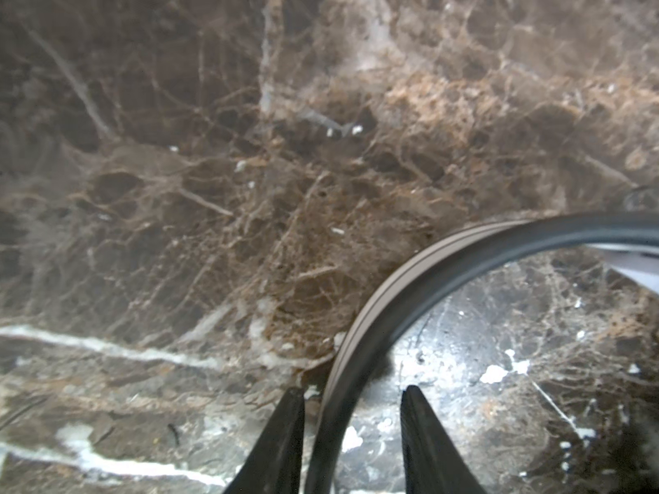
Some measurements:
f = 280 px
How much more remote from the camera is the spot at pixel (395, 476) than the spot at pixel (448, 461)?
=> about 5.3 centimeters
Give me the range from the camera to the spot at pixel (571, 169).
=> about 9.8 centimeters
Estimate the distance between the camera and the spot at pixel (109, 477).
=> about 10.7 centimeters
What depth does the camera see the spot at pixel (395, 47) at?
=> about 8.9 centimeters
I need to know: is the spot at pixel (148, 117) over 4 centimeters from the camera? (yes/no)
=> yes
